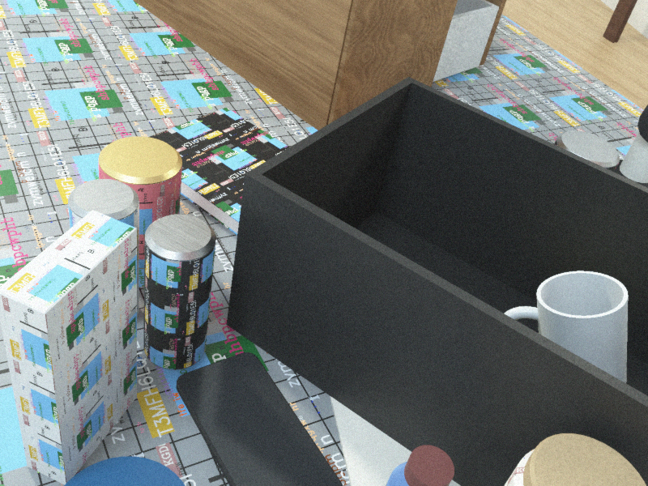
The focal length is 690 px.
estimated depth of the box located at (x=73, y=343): 42.0 cm
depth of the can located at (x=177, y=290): 52.0 cm
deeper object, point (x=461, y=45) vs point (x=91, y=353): point (x=461, y=45)
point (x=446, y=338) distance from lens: 48.1 cm
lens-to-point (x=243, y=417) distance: 55.2 cm
